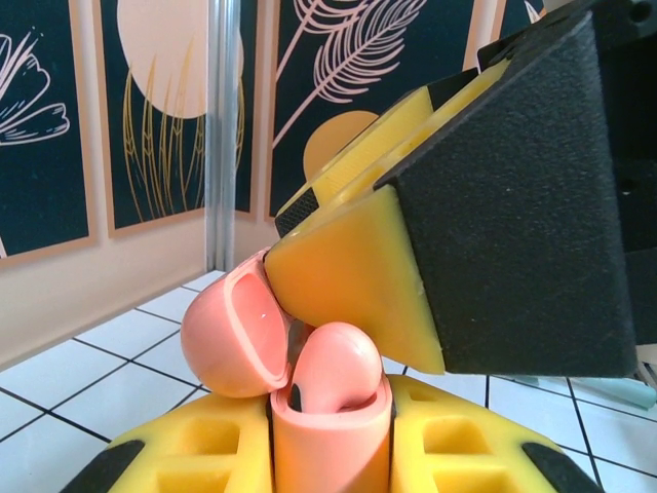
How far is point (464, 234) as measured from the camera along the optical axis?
6.3cm

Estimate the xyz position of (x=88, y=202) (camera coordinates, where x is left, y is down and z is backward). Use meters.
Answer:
(0.321, -0.062, -0.544)

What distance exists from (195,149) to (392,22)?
15.31 inches

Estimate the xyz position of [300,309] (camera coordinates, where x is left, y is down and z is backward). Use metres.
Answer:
(0.006, 0.013, -0.086)

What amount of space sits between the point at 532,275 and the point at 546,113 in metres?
0.025

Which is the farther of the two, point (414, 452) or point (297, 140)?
point (297, 140)

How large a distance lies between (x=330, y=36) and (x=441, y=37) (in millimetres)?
177

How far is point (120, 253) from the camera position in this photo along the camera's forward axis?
611 mm

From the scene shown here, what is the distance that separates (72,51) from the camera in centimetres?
48.4

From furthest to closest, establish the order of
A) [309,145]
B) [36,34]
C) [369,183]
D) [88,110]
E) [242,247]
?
[242,247] > [309,145] > [88,110] > [36,34] > [369,183]

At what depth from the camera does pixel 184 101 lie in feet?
2.202

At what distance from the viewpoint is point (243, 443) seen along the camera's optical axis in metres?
0.065

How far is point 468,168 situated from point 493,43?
2.91 inches

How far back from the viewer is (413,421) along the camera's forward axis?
0.070 metres

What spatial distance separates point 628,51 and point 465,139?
0.033 m

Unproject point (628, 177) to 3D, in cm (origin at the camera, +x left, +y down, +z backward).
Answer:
(-5.1, -1.2, -6.8)

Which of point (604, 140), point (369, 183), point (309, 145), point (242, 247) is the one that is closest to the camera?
point (604, 140)

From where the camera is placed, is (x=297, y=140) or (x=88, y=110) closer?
(x=88, y=110)

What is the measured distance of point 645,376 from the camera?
558mm

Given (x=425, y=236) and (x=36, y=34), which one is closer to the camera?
(x=425, y=236)

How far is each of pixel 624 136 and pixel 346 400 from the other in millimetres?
66

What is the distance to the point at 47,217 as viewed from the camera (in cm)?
49.5

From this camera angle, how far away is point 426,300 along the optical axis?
0.067m
